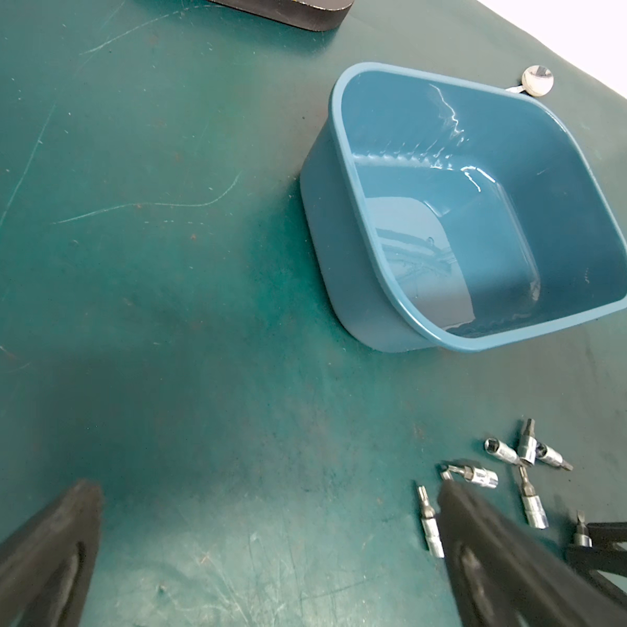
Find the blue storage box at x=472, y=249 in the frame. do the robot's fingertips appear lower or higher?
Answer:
lower
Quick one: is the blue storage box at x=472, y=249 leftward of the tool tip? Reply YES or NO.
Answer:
NO
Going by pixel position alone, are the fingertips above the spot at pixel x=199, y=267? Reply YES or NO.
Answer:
NO
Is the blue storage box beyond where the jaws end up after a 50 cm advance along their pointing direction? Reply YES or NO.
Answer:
NO
